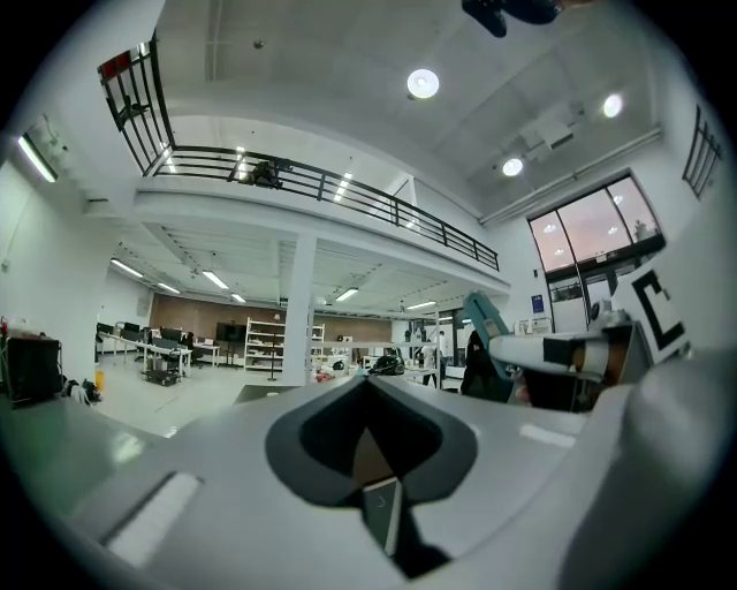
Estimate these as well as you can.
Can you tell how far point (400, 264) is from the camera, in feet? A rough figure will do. 8 ft.
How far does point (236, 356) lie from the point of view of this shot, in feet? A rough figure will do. 17 ft.
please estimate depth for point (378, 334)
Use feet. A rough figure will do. 23 ft.
